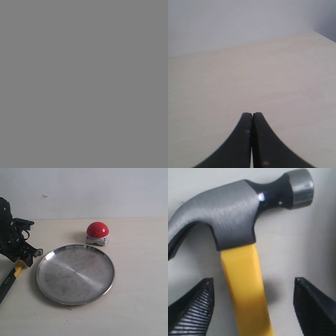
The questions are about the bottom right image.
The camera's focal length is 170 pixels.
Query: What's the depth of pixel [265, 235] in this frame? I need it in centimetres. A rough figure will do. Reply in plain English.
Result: Relative to the camera, pixel [265, 235] sits at a depth of 13 cm.
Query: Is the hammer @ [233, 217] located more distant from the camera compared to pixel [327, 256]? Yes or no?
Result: No
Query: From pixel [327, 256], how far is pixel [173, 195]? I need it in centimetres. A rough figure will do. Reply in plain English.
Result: Pixel [327, 256] and pixel [173, 195] sit about 12 cm from each other.
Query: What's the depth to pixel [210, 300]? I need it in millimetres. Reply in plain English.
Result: The camera sees pixel [210, 300] at a depth of 111 mm.
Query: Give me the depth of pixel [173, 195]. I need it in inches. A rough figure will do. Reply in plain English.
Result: The distance between the lens and pixel [173, 195] is 5 in.
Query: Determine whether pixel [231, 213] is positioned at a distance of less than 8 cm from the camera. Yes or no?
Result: No
